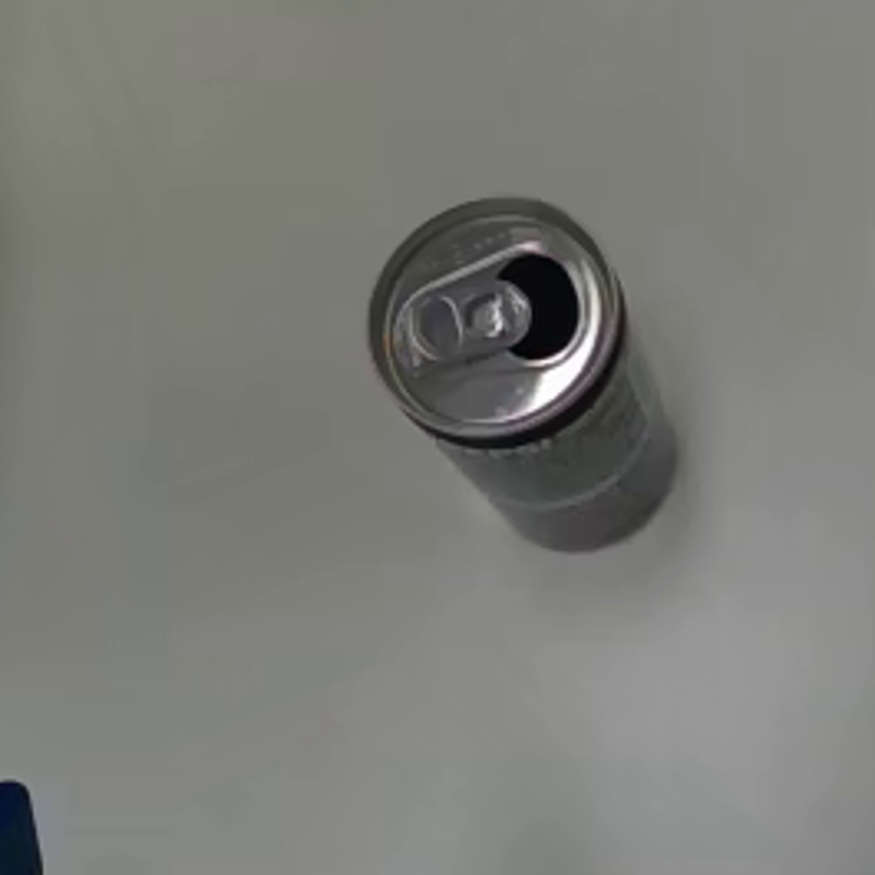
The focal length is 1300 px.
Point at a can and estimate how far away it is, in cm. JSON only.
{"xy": [516, 374], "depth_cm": 25.8}
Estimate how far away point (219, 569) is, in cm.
37.0
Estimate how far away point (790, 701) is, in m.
0.325
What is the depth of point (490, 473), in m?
0.282
